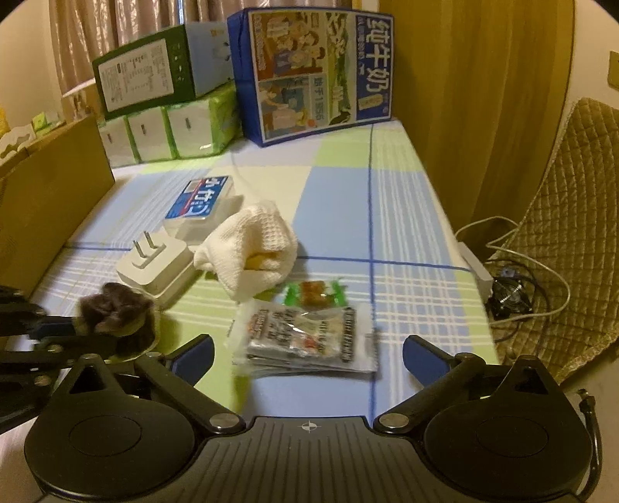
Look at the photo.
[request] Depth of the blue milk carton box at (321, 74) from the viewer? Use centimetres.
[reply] About 38.4 centimetres.
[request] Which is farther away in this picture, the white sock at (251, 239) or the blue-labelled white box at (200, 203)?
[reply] The blue-labelled white box.
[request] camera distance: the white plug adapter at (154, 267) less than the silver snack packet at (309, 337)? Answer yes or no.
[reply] No.
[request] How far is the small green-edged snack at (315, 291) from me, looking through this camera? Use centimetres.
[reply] About 20.2 centimetres.
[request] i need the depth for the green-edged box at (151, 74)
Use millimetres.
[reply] About 316 millimetres.
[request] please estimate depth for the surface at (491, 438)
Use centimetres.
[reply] About 4.4 centimetres.
